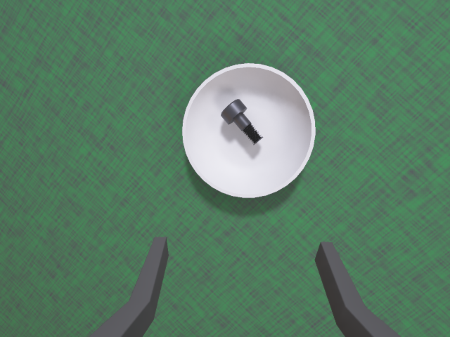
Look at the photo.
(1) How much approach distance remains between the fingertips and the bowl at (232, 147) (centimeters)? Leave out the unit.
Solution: 15.1
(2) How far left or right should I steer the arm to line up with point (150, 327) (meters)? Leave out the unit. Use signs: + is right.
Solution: -0.096
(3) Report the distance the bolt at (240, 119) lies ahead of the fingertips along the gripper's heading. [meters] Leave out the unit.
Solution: 0.145
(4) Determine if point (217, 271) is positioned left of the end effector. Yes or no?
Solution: yes
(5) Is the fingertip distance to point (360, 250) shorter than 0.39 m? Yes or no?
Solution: yes
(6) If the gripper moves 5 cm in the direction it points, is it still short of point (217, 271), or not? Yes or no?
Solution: yes
